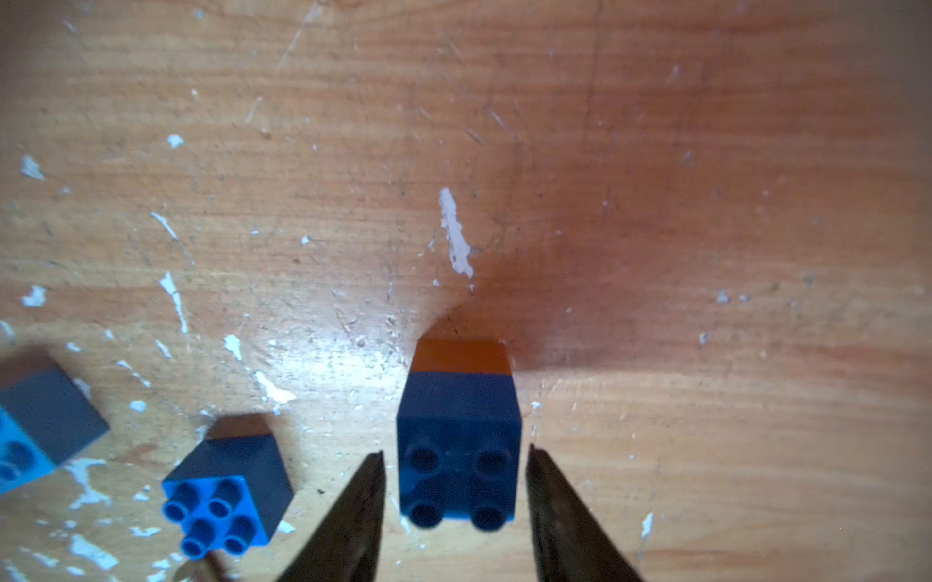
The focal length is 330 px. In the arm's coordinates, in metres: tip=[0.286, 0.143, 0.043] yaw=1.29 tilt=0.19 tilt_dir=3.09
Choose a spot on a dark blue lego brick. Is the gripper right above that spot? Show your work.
Dark blue lego brick: at (459, 454)
Going straight down, the gripper lands at: (458, 469)
Gap right in the picture: about 0.000 m
Gap up in the picture: about 0.014 m
Picture right, in the arm's axes = (cos(yaw), sin(yaw)) = (cos(1.29), sin(1.29)) = (0.277, 0.961)
Picture up, in the arm's axes = (-sin(yaw), cos(yaw)) = (-0.961, 0.277)
Move = gap right * picture right + gap up * picture up = 0.000 * (0.277, 0.961) + 0.014 * (-0.961, 0.277) = (-0.013, 0.004) m
Goal = tip + move = (0.286, 0.143) + (-0.013, 0.004) = (0.273, 0.147) m
Length of the move = sqrt((-0.013)^2 + 0.004^2) = 0.014 m
Lined up (within 0.02 m)? 0.014 < 0.02, so yes
